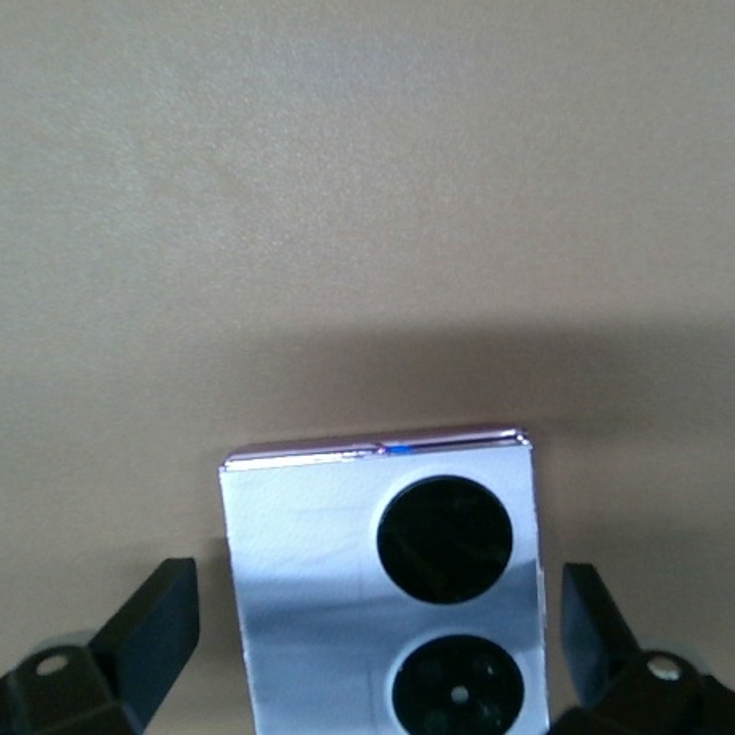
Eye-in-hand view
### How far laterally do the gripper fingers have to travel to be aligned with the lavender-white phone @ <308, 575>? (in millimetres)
17 millimetres left

